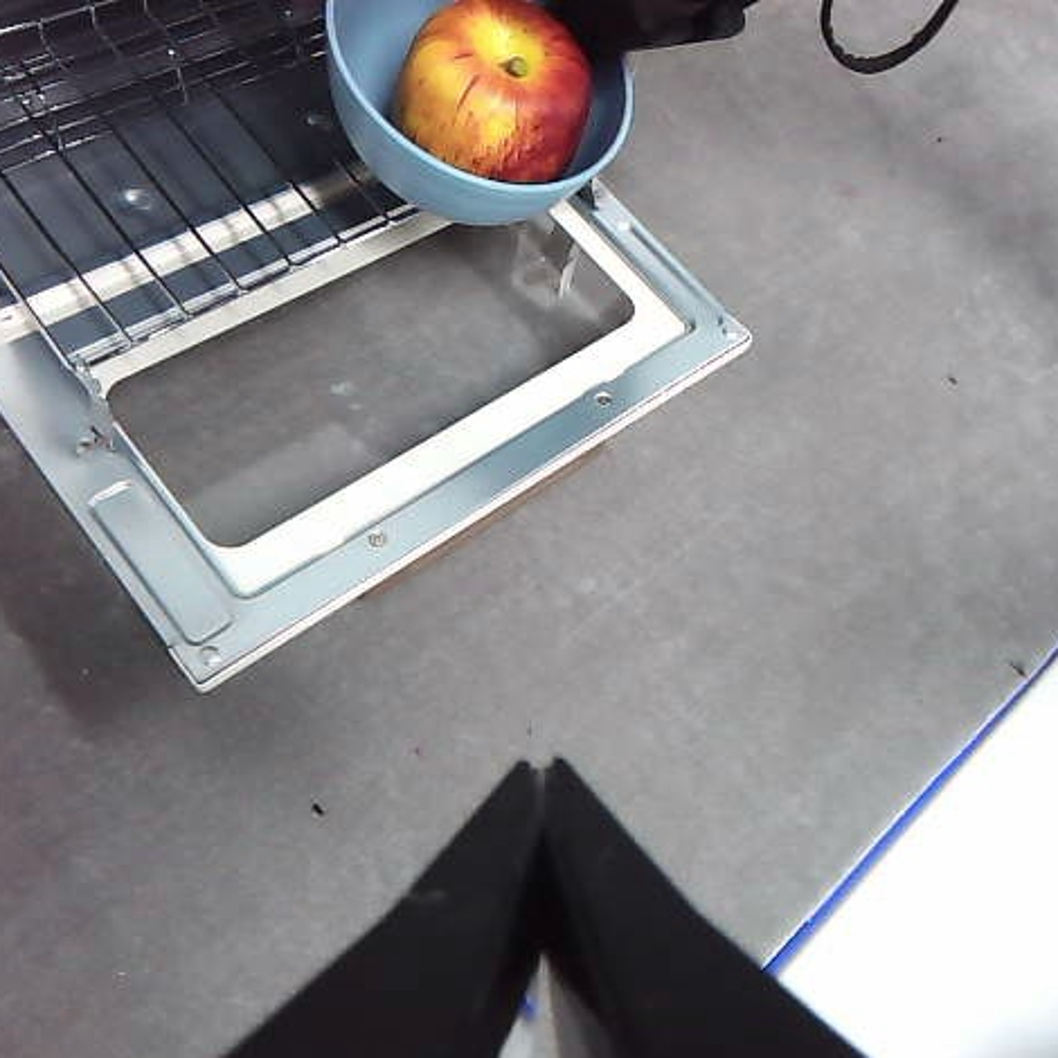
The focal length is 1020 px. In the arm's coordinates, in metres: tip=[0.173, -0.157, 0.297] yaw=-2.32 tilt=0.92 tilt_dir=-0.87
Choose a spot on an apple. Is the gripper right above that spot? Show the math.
Apple: pixel (496, 86)
Where the gripper would land: (425, 1041)
Offset right in the image ~ 0.002 m
Offset up in the image ~ 0.325 m
Image right, in the arm's axes = (cos(yaw), sin(yaw)) = (cos(-2.32), sin(-2.32)) = (-0.681, -0.732)
Image up, in the arm's axes = (-sin(yaw), cos(yaw)) = (0.732, -0.681)
Move = offset right * image right + offset up * image up = 0.002 * (-0.681, -0.732) + 0.325 * (0.732, -0.681) = (0.237, -0.223) m
Goal = tip + move = (0.173, -0.157) + (0.237, -0.223) = (0.410, -0.380) m
Distance to move = sqrt(0.237**2 + (-0.223)**2) = 0.325 m
Lined up (within 0.02 m)? 0.325 >= 0.02, so no
